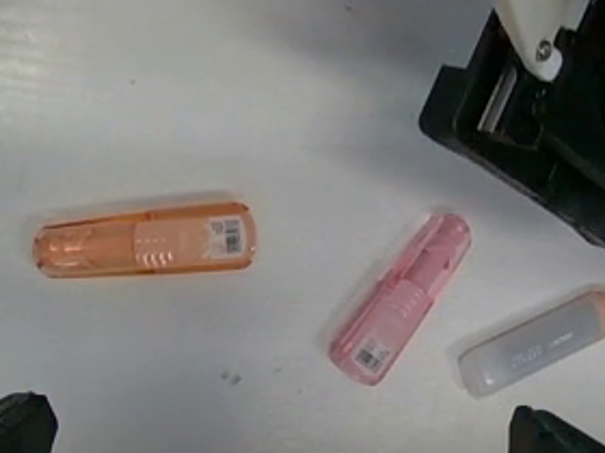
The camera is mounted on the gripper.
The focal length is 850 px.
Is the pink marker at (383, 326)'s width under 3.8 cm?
Yes
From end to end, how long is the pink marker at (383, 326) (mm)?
I'd put the pink marker at (383, 326) at 85 mm.
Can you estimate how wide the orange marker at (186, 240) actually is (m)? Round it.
Around 0.02 m across.
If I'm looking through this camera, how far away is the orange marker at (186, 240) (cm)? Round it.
Estimated at 33 cm.
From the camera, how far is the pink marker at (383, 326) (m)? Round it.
Estimated at 0.37 m.
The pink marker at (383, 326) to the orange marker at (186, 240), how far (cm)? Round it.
I'd say 10 cm.
